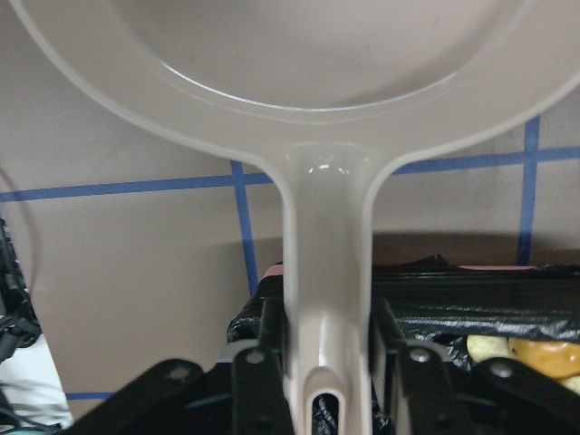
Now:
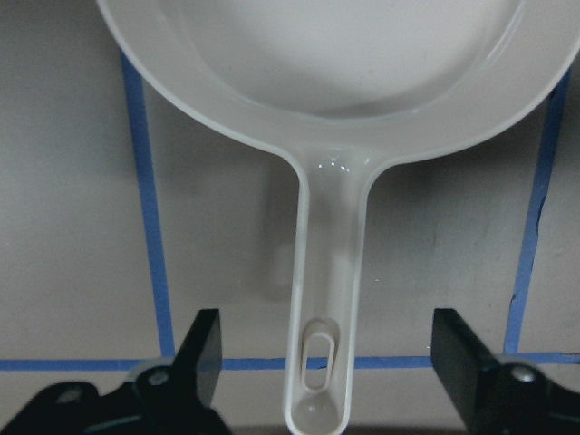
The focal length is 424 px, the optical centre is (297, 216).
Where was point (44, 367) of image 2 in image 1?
[150, 187]
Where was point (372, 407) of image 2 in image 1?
[408, 211]
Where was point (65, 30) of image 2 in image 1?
out of view
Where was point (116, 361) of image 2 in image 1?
[201, 178]
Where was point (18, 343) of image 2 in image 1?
[131, 167]
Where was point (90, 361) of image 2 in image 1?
[182, 179]
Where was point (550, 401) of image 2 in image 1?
on the gripper
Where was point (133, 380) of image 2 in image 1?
on the gripper
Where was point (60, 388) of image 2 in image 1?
on the gripper
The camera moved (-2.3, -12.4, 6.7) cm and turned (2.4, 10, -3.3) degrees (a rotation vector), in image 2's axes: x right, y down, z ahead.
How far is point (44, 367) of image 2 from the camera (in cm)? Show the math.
In image 1: (150, 187)
Lens distortion: small
Corrected for the turn = (150, 187) rotated by (-2.4, -10, 3.3) degrees = (63, 192)
Shift in y = 192 − 367 = -175 px
Pixels from centre = 192 − 216 = -24 px
Depth = (focal length × move down − pixels from centre × move ahead) / shift = (424 × (-12.4) − (-24) × 6.7) / (-175) = (-5257.6 − (-160.8)) / (-175) = -5096.8 / (-175) = 29.1 cm
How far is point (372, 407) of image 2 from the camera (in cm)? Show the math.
In image 1: (408, 211)
Lens distortion: small
Corrected for the turn = (408, 211) rotated by (-2.4, -10, 3.3) degrees = (331, 233)
Shift in y = 233 − 407 = -174 px
Pixels from centre = 233 − 216 = 17 px
Depth = (focal length × move down − pixels from centre × move ahead) / shift = (424 × (-12.4) − 17 × 6.7) / (-174) = (-5257.6 − 113.9) / (-174) = -5371.5 / (-174) = 30.9 cm
